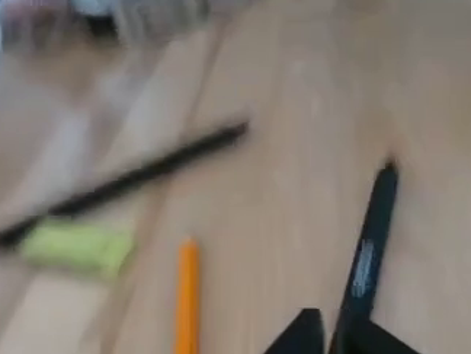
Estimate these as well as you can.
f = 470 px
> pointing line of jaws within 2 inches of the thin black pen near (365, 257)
yes
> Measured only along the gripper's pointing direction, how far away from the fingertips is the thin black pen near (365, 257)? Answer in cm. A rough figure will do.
7 centimetres
